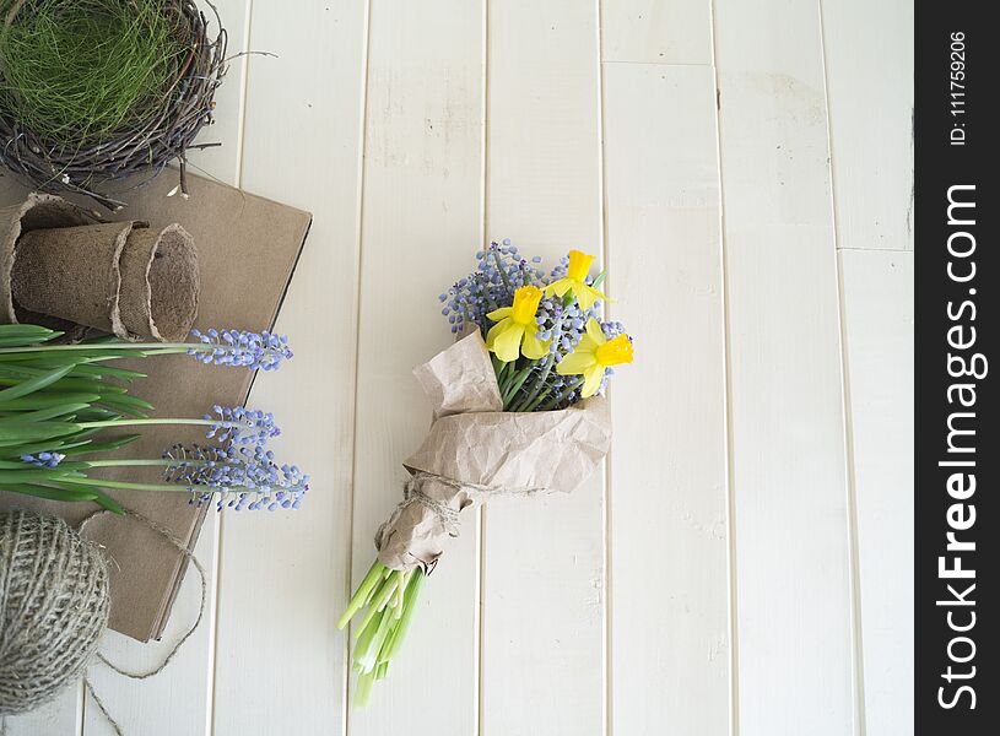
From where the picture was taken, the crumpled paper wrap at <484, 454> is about 21.4 inches away.
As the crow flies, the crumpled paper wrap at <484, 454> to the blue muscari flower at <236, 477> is 4.9 inches.
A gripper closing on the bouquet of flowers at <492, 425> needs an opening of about 4.0 inches.
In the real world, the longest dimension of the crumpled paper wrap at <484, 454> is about 5.3 inches.
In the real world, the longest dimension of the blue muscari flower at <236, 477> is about 2.9 inches.
